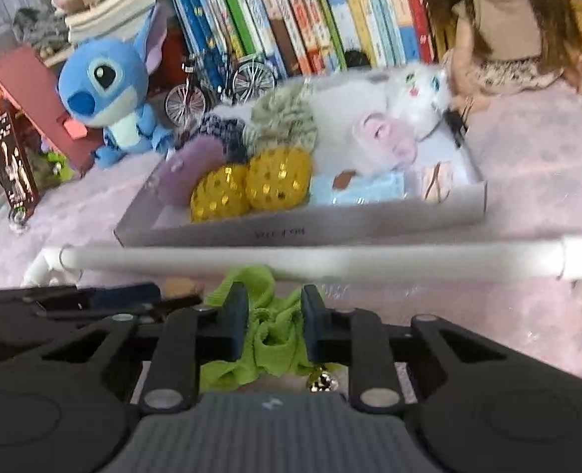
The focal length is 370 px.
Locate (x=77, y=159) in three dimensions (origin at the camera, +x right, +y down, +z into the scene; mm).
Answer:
(-350, -121, 529)

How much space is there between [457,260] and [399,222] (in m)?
0.068

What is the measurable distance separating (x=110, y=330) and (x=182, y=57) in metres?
0.529

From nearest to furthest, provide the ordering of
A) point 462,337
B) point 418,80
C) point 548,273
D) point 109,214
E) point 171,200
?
point 462,337, point 548,273, point 418,80, point 171,200, point 109,214

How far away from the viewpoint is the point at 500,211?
24.2 centimetres

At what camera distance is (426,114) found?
0.294 meters

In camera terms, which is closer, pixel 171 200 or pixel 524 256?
pixel 524 256

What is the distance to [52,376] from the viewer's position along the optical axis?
0.057m

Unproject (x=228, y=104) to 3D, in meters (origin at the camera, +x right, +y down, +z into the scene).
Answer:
(-0.095, -0.200, 0.536)

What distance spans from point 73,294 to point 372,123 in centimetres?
25.1

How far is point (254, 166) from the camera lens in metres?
0.311

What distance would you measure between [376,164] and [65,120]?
523mm

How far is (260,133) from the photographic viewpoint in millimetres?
341

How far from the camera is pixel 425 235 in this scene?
248 millimetres

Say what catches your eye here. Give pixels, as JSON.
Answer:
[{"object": "green soft cloth", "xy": [273, 341]}, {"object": "small gold bell", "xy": [323, 381]}]

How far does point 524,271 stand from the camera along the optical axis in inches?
6.64

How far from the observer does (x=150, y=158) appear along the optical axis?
1.608 ft

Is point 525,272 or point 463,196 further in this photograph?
point 463,196
